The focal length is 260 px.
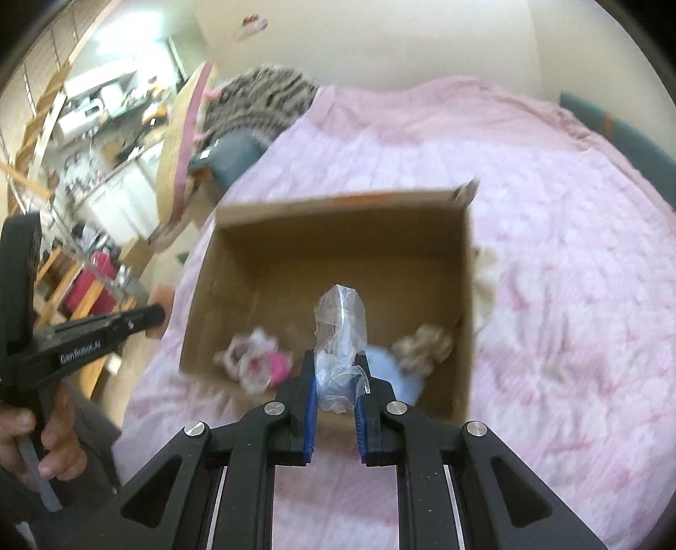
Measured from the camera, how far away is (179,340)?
0.398 m

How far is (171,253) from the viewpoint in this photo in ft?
5.861

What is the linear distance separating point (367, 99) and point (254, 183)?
98.6 cm

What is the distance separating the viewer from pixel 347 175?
611 millimetres

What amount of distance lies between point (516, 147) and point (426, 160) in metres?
0.359

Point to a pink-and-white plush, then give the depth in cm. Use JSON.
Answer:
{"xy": [258, 360], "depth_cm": 26.7}

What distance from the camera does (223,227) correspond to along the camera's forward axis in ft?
0.952

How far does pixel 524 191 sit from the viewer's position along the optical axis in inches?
16.64

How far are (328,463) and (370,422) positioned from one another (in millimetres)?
201

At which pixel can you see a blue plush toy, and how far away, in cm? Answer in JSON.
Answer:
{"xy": [397, 375], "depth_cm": 21.1}

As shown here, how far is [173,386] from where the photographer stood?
1.079 feet

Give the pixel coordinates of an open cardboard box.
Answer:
(338, 203)

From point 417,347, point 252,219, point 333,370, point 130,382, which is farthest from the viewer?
point 130,382

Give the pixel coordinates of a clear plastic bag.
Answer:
(340, 334)

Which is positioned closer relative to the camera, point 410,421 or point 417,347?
point 410,421

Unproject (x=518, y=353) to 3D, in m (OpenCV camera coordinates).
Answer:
(0.214, 0.071, 0.245)

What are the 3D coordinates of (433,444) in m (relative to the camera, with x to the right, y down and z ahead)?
(0.027, 0.042, 0.060)

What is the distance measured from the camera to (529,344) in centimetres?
24.5

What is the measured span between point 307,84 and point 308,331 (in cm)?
102.3

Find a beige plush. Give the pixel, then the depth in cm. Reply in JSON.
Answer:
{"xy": [427, 343], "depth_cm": 23.0}

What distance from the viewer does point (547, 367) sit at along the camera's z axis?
0.718 feet

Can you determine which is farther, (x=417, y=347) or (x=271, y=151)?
(x=271, y=151)
